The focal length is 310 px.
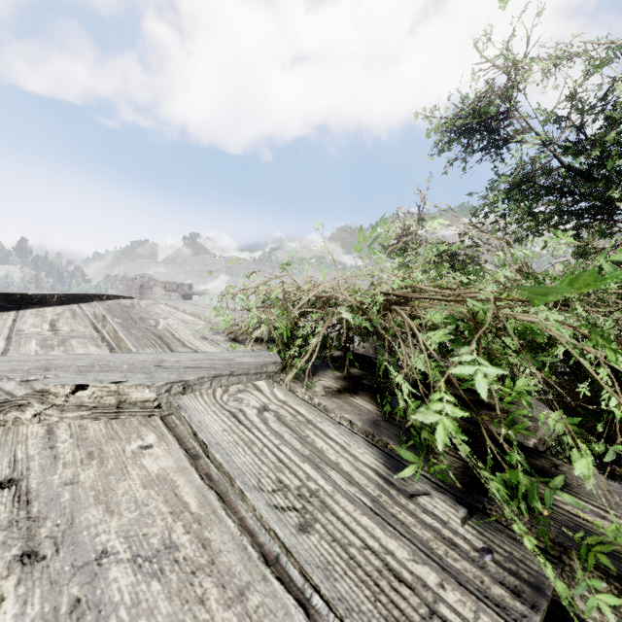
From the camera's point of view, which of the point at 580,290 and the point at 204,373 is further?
the point at 204,373

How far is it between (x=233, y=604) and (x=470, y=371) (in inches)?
28.4

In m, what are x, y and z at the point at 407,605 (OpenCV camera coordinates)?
(0.19, 0.59, 0.62)

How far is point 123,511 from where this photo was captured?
812mm

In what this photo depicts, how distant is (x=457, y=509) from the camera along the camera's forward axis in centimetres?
92

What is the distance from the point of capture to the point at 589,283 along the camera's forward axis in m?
0.69

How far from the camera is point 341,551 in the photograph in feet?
2.35

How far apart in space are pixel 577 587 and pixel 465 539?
266 mm

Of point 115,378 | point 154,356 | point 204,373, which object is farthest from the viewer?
point 154,356

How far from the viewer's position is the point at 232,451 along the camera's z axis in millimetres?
1027

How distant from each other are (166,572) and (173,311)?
4238mm

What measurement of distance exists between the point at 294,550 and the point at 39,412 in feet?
3.69

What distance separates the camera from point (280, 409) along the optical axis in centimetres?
139

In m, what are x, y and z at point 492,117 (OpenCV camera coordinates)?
(2.66, -2.84, 4.56)

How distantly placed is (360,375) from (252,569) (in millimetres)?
1540

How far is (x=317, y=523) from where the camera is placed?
2.58 ft

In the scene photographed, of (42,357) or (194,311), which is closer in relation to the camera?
(42,357)

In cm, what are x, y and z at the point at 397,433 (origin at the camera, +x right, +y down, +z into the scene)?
(36, 52, 132)

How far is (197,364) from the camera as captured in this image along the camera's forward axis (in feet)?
5.43

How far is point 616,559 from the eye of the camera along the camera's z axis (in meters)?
0.78

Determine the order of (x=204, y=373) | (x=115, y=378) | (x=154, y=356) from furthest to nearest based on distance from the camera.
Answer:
(x=154, y=356) → (x=204, y=373) → (x=115, y=378)

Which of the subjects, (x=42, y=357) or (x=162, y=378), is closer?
(x=162, y=378)

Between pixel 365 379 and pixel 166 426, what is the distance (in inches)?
49.1
